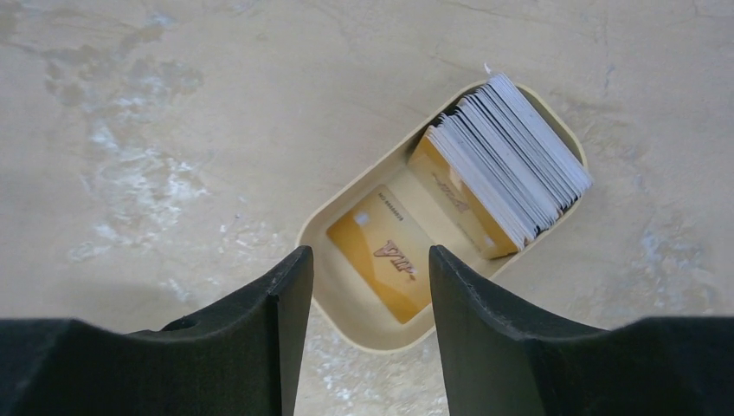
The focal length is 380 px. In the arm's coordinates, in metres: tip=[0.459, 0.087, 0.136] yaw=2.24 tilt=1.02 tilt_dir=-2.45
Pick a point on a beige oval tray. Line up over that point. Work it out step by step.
Beige oval tray: pixel (422, 201)
Spot straight below the gripper: (379, 256)
Offset right in the picture ≈ 0.032 m
Offset up in the picture ≈ 0.040 m
Picture right, in the arm's axes = (cos(yaw), sin(yaw)) = (cos(2.24), sin(2.24)) = (-0.620, 0.784)
Picture up, in the arm's axes = (-sin(yaw), cos(yaw)) = (-0.784, -0.620)
Move = offset right × picture right + offset up × picture up = 0.032 × (-0.620, 0.784) + 0.040 × (-0.784, -0.620) = (-0.051, 0.000) m
Target = tip + move = (0.459, 0.087) + (-0.051, 0.000) = (0.408, 0.087) m
Length of the move = √((-0.051)² + 0.000²) = 0.051 m
Lined up already (within 0.02 m)? 0.051 ≥ 0.02, so no
